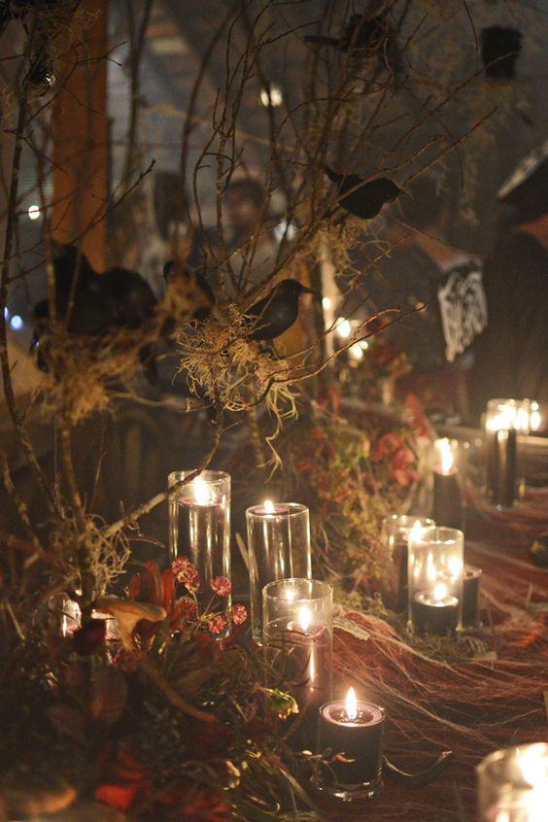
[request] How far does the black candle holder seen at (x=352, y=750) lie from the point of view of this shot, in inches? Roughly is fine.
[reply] It's roughly 55 inches from the lens.
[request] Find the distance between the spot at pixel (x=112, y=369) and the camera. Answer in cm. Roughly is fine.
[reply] 128 centimetres, roughly.
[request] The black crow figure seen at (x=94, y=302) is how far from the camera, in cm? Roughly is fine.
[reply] About 127 centimetres.
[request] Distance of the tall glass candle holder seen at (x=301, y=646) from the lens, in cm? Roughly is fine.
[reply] Looks like 146 centimetres.
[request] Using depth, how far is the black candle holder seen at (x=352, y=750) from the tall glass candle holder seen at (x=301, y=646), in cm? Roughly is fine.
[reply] The distance is about 13 centimetres.
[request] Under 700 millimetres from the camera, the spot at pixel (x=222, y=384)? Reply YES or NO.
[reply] NO
